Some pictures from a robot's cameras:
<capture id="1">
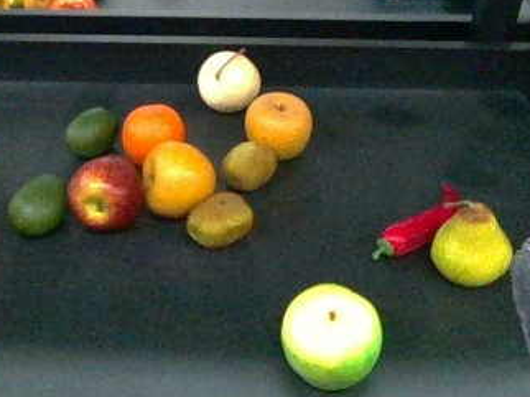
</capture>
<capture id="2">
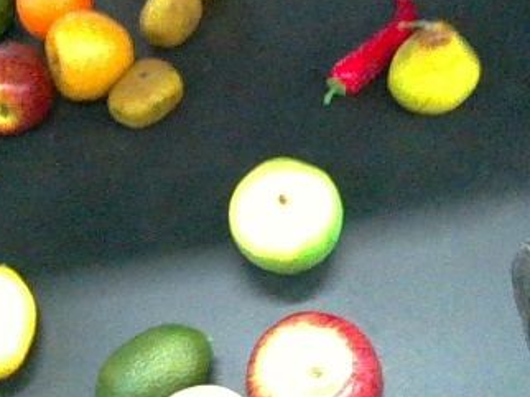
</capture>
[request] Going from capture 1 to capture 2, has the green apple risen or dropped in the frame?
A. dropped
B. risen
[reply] B. risen
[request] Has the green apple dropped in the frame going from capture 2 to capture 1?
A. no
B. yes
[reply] B. yes
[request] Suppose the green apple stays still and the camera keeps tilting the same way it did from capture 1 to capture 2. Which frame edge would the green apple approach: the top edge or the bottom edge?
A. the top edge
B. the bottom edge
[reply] A. the top edge
